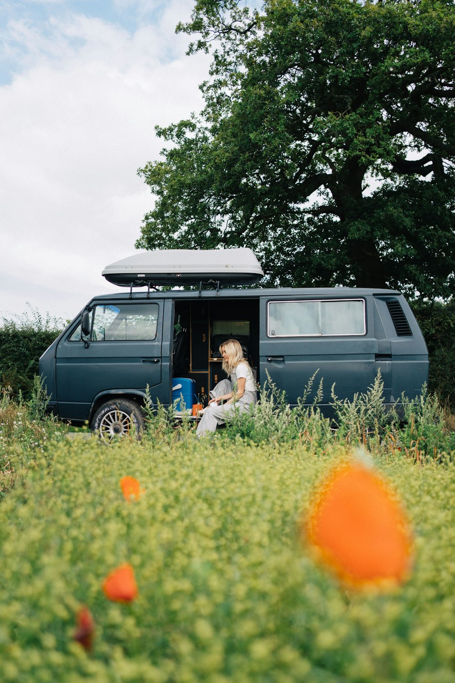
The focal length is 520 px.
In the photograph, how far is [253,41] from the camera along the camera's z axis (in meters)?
13.7

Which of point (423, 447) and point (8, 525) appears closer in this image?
point (8, 525)

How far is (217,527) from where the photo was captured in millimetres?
2084

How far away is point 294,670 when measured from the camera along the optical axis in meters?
1.11

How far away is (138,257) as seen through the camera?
752 centimetres

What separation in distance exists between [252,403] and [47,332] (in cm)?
824

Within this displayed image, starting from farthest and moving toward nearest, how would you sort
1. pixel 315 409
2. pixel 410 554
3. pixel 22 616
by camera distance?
pixel 315 409, pixel 410 554, pixel 22 616

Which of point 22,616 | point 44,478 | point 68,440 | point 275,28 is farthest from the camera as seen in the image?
point 275,28

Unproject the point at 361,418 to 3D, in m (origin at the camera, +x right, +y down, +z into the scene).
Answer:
(1.49, 0.86, 5.83)

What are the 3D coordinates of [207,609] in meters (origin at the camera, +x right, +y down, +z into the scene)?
(-0.05, 0.67, 1.32)

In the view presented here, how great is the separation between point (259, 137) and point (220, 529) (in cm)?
1116

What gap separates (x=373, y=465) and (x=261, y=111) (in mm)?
10802

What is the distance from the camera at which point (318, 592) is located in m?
1.41

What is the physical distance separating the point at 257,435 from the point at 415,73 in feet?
37.7

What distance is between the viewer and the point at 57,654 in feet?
3.95

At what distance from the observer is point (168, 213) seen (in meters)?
14.8

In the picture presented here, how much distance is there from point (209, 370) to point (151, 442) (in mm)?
4689

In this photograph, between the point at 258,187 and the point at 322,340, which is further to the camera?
the point at 258,187

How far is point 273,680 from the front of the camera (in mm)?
1254

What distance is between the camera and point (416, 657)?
113 cm

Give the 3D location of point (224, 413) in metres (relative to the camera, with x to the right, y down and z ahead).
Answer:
(-0.04, 0.85, 6.16)

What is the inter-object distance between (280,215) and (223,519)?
13.4 meters

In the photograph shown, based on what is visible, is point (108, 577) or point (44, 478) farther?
point (44, 478)
